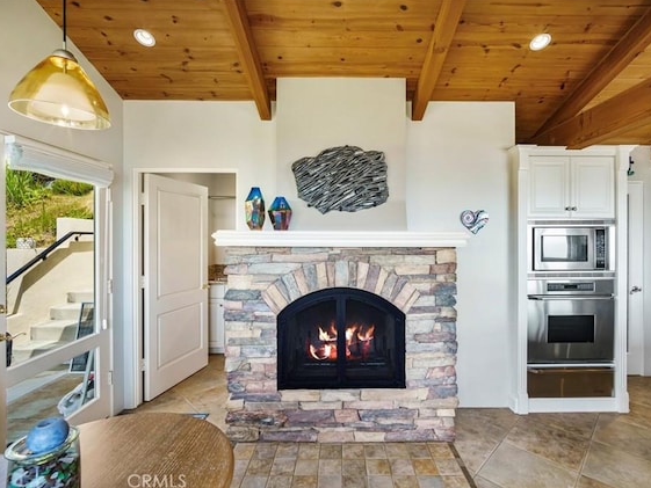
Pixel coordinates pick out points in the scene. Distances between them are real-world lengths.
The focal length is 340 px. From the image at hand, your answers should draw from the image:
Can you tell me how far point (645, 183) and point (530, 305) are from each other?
203 centimetres

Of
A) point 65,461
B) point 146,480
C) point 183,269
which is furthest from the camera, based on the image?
point 183,269

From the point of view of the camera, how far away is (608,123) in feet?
7.53

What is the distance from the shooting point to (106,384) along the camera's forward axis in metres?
2.84

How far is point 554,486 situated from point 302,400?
1.65 m

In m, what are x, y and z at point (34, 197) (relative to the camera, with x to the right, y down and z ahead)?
(-1.85, -0.30, 2.26)

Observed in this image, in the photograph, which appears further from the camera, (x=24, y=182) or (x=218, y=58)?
(x=218, y=58)

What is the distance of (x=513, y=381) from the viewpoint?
285cm

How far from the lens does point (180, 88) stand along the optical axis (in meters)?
2.88

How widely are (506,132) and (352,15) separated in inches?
65.3

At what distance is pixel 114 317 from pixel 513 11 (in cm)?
376

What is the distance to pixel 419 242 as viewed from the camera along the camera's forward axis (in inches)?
94.6

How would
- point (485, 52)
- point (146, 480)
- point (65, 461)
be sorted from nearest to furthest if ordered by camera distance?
point (65, 461) → point (146, 480) → point (485, 52)

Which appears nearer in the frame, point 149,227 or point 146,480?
point 146,480

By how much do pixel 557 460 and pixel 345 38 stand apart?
322 cm

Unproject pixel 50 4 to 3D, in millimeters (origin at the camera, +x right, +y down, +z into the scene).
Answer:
(-1748, -1533, 2257)

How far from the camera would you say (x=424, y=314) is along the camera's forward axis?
97.8 inches

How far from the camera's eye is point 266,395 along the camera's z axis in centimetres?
249

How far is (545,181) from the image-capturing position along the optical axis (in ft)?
9.11

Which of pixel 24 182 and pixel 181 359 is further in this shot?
pixel 181 359

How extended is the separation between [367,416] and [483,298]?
4.61 ft

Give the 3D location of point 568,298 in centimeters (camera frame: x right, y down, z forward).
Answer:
(203, 46, 275)

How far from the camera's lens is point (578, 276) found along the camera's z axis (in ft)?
9.05
